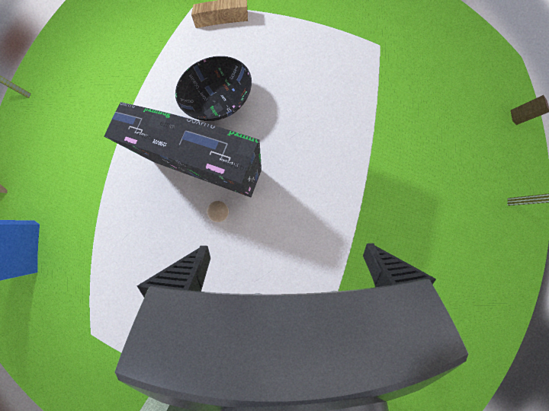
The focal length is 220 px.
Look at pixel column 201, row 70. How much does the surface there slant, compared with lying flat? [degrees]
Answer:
approx. 66 degrees
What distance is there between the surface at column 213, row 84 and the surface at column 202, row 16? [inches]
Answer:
approx. 8.9 inches
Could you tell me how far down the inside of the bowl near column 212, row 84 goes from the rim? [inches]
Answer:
approx. 2.2 inches
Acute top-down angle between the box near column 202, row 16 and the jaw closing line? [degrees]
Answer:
approx. 5 degrees
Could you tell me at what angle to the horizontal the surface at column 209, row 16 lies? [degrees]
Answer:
approx. 90 degrees
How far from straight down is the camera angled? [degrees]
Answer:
approx. 4 degrees
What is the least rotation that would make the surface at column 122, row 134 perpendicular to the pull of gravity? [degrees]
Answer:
approx. 0 degrees
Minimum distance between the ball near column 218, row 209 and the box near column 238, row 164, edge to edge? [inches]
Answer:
approx. 1.0 inches
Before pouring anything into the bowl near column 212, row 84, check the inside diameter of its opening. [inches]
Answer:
approx. 5.8 inches
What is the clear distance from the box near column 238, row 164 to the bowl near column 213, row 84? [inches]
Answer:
approx. 1.6 inches
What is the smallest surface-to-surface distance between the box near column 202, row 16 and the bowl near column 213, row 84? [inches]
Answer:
approx. 7.2 inches
